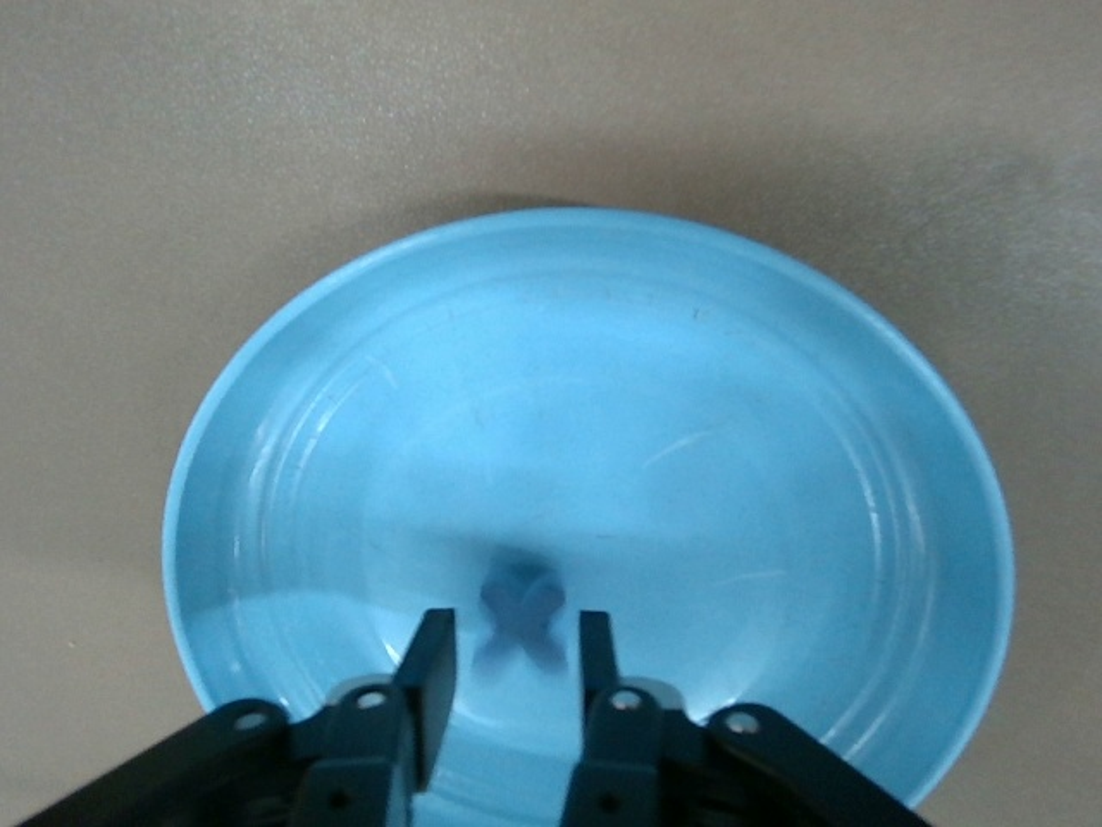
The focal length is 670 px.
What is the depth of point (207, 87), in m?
0.15
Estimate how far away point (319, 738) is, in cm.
11.3
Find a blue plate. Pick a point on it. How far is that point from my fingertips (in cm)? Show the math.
Where the fingertips would meet: pixel (514, 673), depth ≈ 16.4 cm
Blue plate: pixel (689, 395), depth ≈ 15.7 cm
Ahead = object depth - fingertip depth = 15.7 - 16.4 = -0.7 cm
Right of the fingertips ≈ 4.2 cm
Down from the fingertips ≈ -6.8 cm
Straight-line distance = √(ahead² + right² + down²) = √((-0.7)² + 4.2² + (-6.8)²) = 8.0 cm
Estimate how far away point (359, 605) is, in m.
0.18
